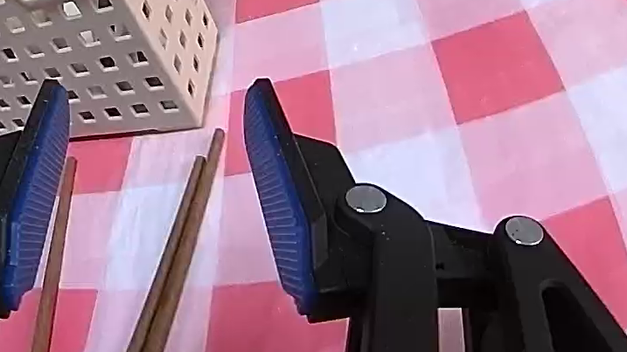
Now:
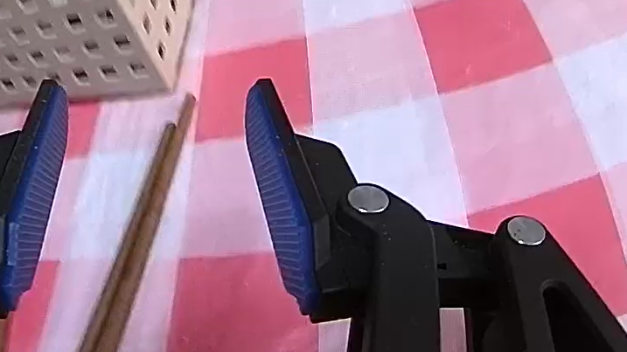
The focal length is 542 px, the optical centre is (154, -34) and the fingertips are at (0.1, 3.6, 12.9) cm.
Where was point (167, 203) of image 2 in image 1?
[200, 234]
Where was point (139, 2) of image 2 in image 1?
[169, 43]
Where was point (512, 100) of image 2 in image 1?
[526, 127]
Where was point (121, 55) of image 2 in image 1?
[152, 93]
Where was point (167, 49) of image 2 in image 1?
[196, 86]
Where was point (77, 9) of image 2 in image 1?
[110, 50]
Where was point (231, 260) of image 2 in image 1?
[262, 287]
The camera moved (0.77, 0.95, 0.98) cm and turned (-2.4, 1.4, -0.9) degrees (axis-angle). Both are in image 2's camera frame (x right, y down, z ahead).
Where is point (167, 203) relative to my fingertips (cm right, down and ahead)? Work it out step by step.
In image 1: (200, 234)
Lens distortion: too large to triangulate
Estimated depth ≈ 21.8 cm
Right of the camera ≈ 0.6 cm
Down from the camera ≈ 10.3 cm
From the fingertips = (right, down, depth) − fingertips = (0.6, 10.3, 21.8) − (0.1, 3.6, 12.9) = (0.5, 6.7, 8.9) cm
If I closed now, would that point be between the fingertips? no
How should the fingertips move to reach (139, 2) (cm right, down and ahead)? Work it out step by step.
In image 1: (169, 43)
Lens distortion: small
With the camera's turn undone = (169, 43) rotated by (2.4, -1.4, 0.9) degrees = (155, 20)
Disparity in y = 20 − 2 = 18 px
Pixels from centre = 20 − (-34) = 54 px
Depth = (focal length × move down − pixels from centre × move ahead) / disparity = (542 × 0.95 − 54 × 0.98) / 18 = (514.9 − 52.92) / 18 = 461.98 / 18 = 25.7 cm
Right of the camera = (x − centre x) × depth / focal length = (139 − 154) × 25.7 / 542 = -0.7 cm
Down from the camera = (y − centre y) × depth / focal length = (2 − (-34)) × 25.7 / 542 = 1.7 cm
From the fingertips = (right, down, depth) − fingertips = (-0.7, 1.7, 25.7) − (0.1, 3.6, 12.9) = (-0.8, -1.9, 12.8) cm
If I closed now, would that point be between the fingertips? no
